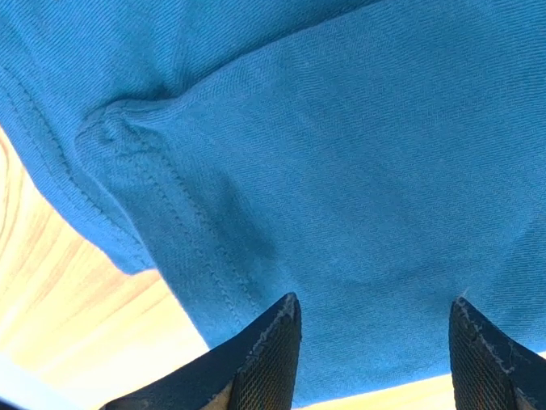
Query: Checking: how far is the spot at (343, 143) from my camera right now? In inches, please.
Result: 5.3 inches.
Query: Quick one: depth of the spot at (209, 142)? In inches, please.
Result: 5.8 inches.
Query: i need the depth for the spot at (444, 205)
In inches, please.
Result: 5.2 inches.
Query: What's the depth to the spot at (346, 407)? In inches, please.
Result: 8.4 inches.
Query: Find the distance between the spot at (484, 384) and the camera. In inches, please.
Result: 3.5 inches.
